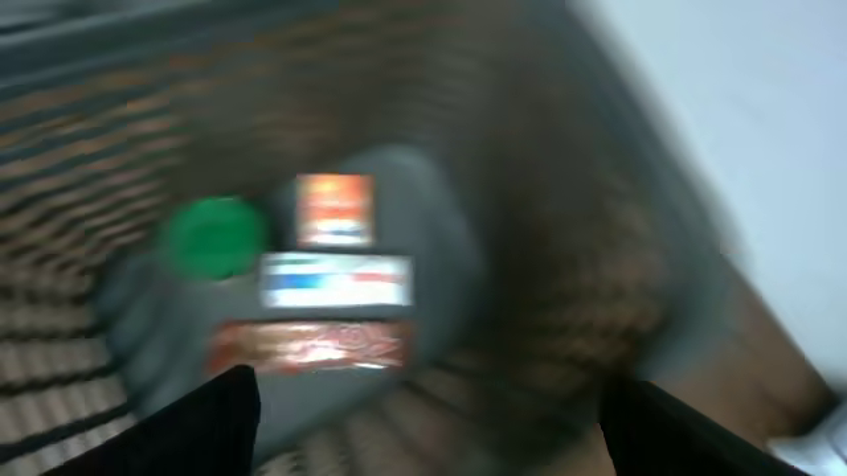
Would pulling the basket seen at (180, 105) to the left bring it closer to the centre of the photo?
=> no
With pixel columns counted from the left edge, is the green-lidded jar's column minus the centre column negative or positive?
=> negative
